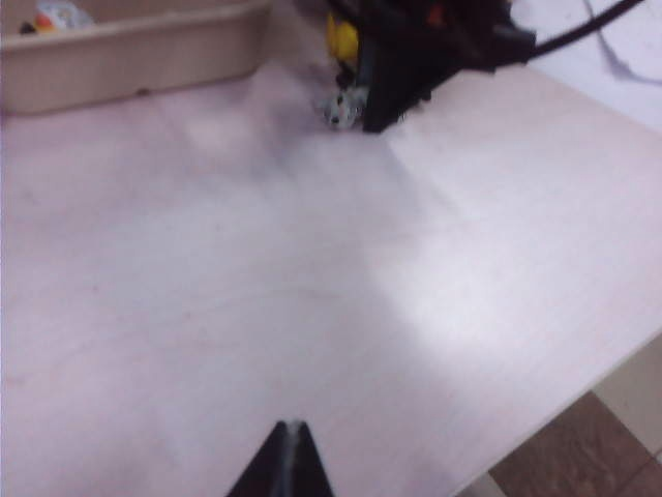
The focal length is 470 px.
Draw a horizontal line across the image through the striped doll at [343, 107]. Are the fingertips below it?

yes

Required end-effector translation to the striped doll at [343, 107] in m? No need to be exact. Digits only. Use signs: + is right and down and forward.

0.01, -0.02, 0.19

